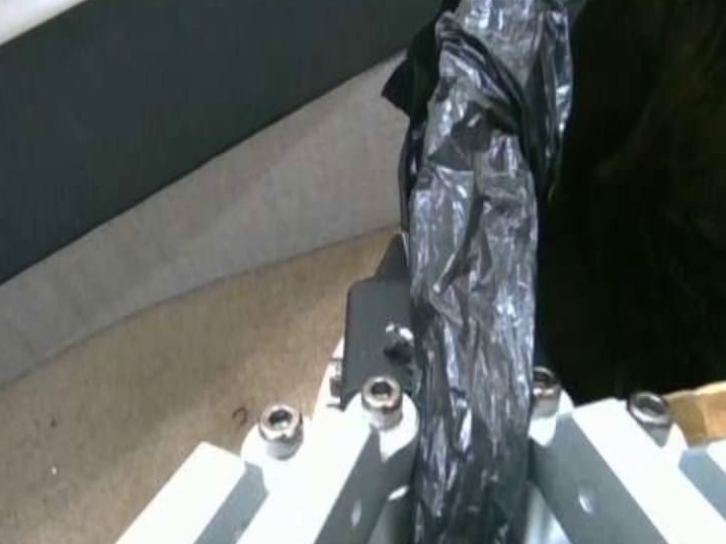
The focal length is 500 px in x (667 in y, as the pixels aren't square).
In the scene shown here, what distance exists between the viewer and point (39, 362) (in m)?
0.558

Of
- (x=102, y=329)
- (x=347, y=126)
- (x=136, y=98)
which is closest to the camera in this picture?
(x=136, y=98)

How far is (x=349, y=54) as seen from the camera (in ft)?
1.300

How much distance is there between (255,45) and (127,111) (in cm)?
9.5

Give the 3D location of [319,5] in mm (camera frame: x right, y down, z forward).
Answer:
(-32, -146, 357)

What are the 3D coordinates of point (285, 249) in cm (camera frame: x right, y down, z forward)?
(-8.6, -1.9, 53.9)

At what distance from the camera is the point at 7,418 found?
0.538m

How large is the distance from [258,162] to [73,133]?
160 mm

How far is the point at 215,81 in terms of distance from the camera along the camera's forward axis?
0.352 metres

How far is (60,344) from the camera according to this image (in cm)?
55.4

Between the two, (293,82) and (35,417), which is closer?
(293,82)

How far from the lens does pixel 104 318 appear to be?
0.549 metres

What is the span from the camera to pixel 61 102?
305 millimetres

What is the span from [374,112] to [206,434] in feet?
0.924

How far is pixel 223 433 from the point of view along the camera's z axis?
1.550 feet

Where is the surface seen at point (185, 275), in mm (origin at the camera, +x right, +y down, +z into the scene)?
(-194, 2, 531)

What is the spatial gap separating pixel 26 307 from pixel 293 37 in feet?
1.169

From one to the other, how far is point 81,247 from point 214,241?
123 mm

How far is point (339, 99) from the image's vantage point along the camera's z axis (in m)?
0.425

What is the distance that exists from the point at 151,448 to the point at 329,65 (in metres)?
0.327

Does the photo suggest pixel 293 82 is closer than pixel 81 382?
Yes

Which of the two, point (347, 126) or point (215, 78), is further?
point (347, 126)

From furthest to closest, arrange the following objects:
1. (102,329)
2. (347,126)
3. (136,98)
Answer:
1. (102,329)
2. (347,126)
3. (136,98)
